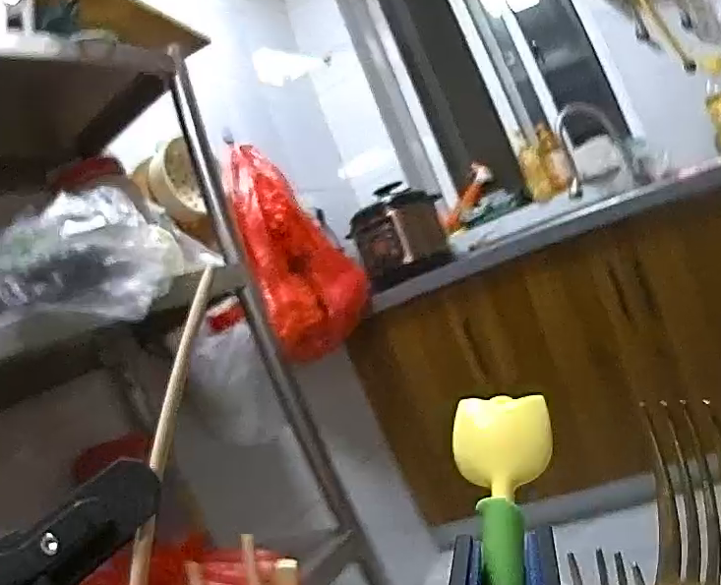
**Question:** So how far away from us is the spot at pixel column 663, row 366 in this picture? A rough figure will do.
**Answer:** About 1.3 meters.

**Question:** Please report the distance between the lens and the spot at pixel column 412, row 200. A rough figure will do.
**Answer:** Its depth is about 1.8 meters.

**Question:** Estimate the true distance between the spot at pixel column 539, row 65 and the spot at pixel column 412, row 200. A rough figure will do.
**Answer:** Straight line: 0.8 meters.

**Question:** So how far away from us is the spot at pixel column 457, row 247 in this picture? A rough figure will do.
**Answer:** Estimated at 2.0 meters.

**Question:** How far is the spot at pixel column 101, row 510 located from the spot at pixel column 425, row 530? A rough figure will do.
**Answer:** I get 1.7 meters.

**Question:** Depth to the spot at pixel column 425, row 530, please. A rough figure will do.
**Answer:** Roughly 1.7 meters.

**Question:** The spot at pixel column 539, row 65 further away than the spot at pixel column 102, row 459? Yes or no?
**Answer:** Yes.

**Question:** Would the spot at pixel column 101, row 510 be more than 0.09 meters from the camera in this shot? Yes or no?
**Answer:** Yes.

